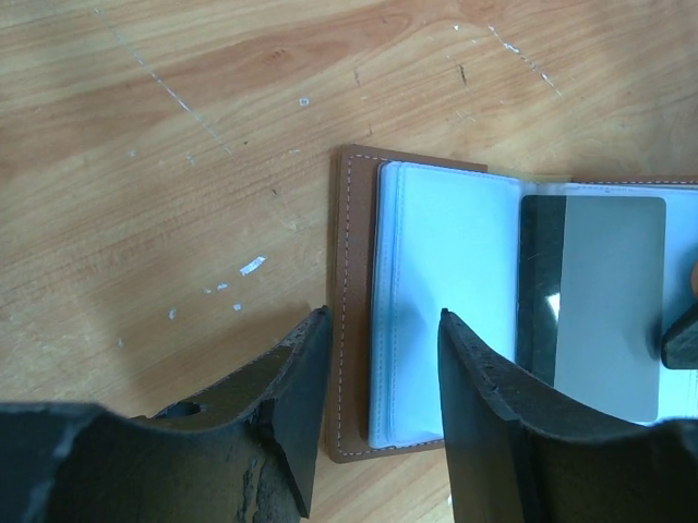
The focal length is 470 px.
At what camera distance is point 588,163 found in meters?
0.201

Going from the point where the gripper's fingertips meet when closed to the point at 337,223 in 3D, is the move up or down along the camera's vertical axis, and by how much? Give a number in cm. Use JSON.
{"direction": "up", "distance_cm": 3.1}

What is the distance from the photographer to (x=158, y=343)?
13.6 cm

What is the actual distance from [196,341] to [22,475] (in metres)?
0.110

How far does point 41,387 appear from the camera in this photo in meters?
0.125

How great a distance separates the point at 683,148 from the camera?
228 millimetres

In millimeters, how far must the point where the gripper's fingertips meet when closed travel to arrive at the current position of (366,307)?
9

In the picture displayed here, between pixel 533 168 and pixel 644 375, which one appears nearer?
pixel 644 375

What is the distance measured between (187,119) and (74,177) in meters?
0.033

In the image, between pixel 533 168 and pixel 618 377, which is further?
pixel 533 168

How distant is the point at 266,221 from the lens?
14.7 centimetres

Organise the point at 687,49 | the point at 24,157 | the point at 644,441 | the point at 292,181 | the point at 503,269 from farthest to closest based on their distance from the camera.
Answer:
1. the point at 687,49
2. the point at 503,269
3. the point at 292,181
4. the point at 24,157
5. the point at 644,441

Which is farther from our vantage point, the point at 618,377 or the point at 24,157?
the point at 618,377

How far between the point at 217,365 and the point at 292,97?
85mm

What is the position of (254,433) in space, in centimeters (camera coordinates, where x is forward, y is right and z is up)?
(6.7, -1.3, -2.4)

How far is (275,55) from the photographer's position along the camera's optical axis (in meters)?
0.148

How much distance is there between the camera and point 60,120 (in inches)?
4.99

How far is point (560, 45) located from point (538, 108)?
0.031m

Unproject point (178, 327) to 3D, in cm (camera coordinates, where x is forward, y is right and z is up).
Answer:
(13.8, -4.8, -1.9)

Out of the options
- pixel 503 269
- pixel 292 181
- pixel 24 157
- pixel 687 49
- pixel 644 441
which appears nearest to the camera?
pixel 644 441

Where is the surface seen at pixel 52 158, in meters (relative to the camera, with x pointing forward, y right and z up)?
(0.126, -0.075, 0.026)

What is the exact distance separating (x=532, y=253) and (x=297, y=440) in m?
0.117

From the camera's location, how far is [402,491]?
166mm

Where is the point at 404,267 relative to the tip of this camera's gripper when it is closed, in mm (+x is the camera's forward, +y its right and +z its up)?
(7, 7, 17)

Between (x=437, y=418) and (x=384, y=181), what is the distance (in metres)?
0.083

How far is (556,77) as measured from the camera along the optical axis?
0.193 m

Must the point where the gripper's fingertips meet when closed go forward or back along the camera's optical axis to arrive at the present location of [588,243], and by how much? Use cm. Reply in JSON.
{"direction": "forward", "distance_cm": 1.9}
